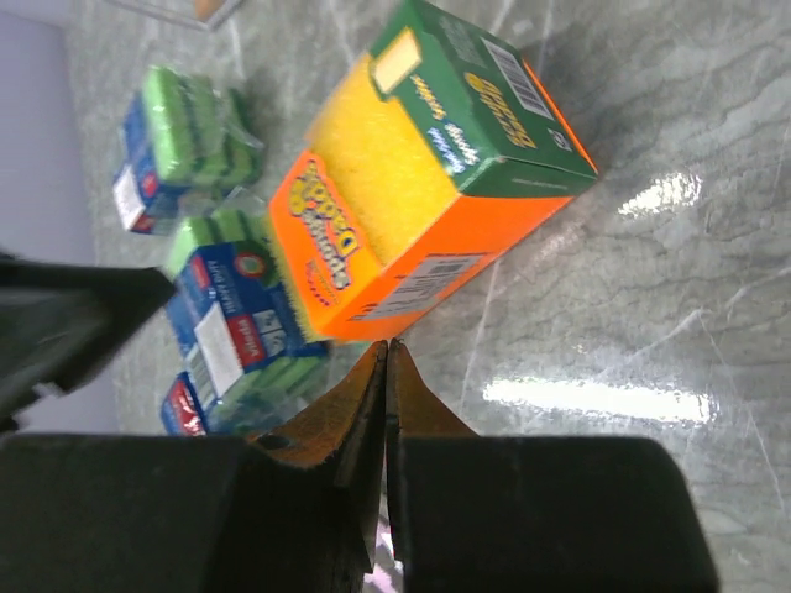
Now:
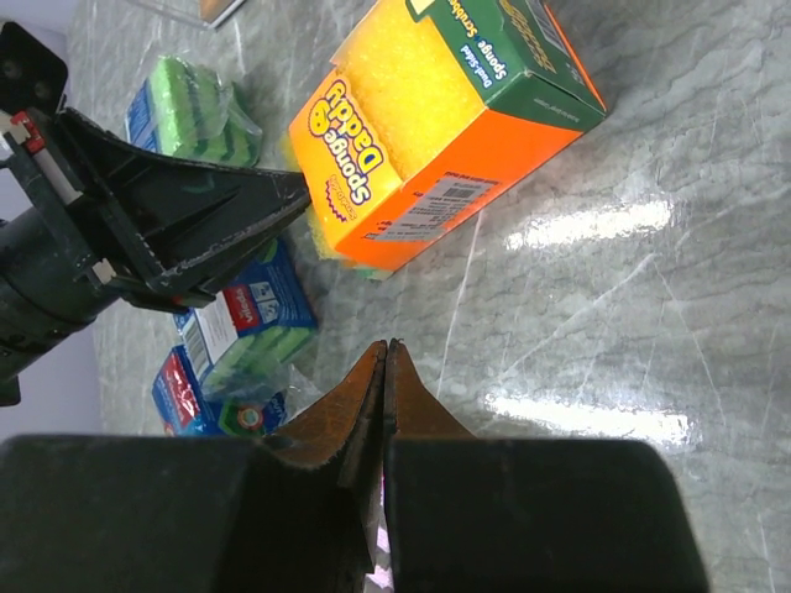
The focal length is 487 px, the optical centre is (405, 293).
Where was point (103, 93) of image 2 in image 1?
[102, 92]
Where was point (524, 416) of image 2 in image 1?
hidden
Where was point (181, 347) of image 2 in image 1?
[185, 374]
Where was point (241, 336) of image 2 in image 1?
[247, 372]
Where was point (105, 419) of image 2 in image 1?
[121, 422]
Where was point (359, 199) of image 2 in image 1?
moved
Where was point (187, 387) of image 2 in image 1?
[194, 415]
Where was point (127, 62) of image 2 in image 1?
[125, 61]
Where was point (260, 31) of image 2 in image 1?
[258, 33]
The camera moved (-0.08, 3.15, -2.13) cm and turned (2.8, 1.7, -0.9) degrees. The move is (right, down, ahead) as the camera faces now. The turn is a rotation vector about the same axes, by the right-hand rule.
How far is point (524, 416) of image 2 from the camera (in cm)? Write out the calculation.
In image 1: hidden, so can't triangulate
Depth by eye ≈ 23.5 cm
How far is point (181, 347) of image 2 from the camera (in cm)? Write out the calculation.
In image 1: (185, 374)
Lens distortion: small
Corrected for the turn = (185, 374) rotated by (-2.8, -1.7, 0.9) degrees = (164, 396)
Parallax in y = 396 - 347 = 49 px
Pixels from centre = 396 - 293 = 103 px
Depth = (focal length · move down - pixels from centre · move ahead) / parallax = (487 · 3.15 - 103 · (-2.13)) / 49 = (1534.05 - (-219.39)) / 49 = 1753.44 / 49 = 35.8 cm
